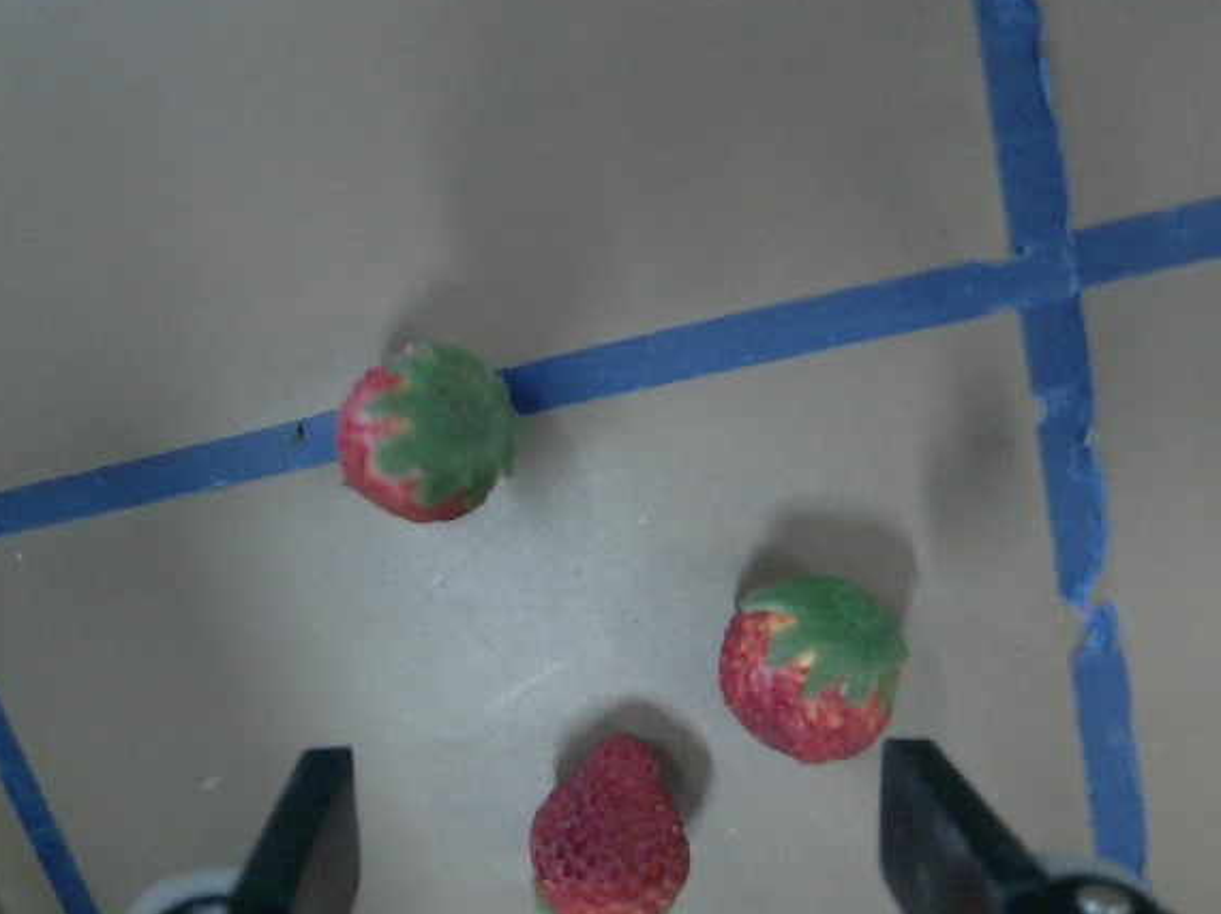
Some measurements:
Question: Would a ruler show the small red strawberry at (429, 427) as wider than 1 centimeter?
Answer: Yes

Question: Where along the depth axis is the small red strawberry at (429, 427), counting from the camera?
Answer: Approximately 16.3 centimeters

